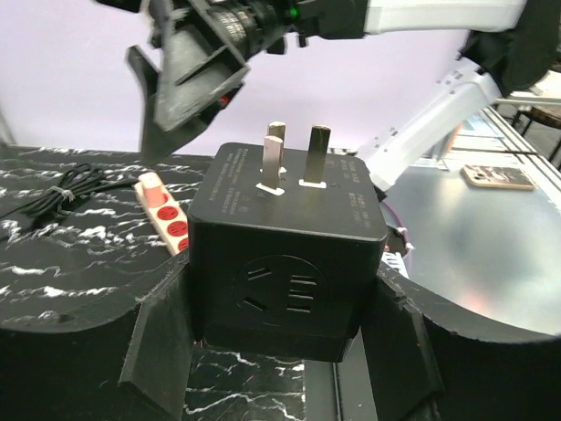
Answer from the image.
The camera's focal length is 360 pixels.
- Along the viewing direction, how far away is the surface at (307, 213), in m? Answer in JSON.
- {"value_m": 0.106}
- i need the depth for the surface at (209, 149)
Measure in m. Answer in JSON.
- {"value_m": 0.829}
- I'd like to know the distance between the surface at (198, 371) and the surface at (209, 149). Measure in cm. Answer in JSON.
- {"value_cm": 52.6}
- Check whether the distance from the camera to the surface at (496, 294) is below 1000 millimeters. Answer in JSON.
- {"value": true}
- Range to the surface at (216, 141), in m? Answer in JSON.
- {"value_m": 0.823}
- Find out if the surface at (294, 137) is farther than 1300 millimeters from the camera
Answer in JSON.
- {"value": false}
